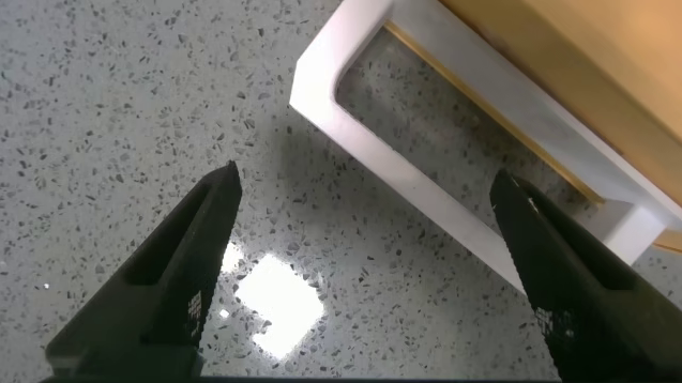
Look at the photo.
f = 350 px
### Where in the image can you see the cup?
No cup in view, so I can't say.

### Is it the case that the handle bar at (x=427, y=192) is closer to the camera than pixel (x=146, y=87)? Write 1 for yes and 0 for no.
1

